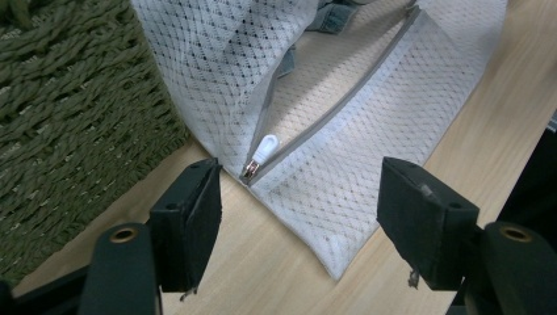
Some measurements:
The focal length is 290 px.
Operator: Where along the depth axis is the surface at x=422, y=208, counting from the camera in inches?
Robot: Maybe 2.9 inches.
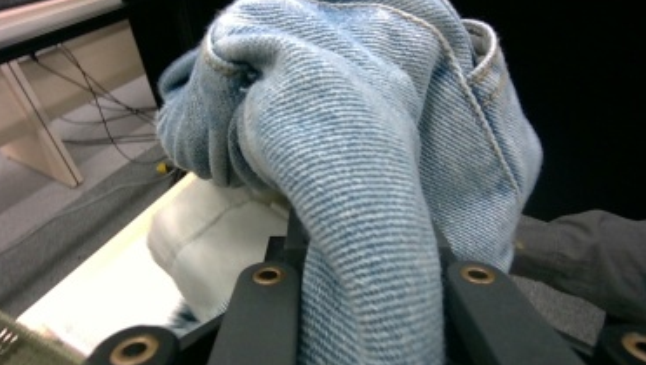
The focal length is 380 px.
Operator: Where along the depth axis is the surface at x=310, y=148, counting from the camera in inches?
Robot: Maybe 2.9 inches.
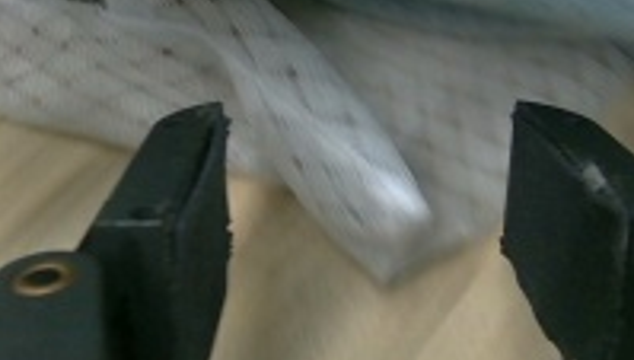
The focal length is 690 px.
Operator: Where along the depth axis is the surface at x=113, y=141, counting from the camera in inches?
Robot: Maybe 4.7 inches.
